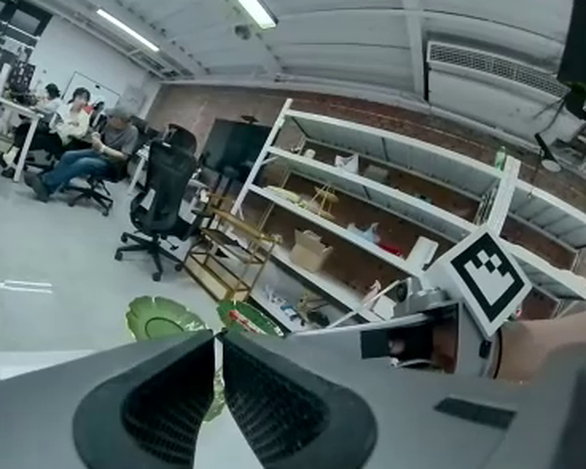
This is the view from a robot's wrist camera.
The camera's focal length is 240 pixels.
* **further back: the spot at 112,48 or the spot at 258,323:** The spot at 112,48
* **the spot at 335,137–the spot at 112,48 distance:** 4.98 meters
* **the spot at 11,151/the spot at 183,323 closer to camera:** The spot at 183,323
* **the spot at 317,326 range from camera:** 2.08 meters
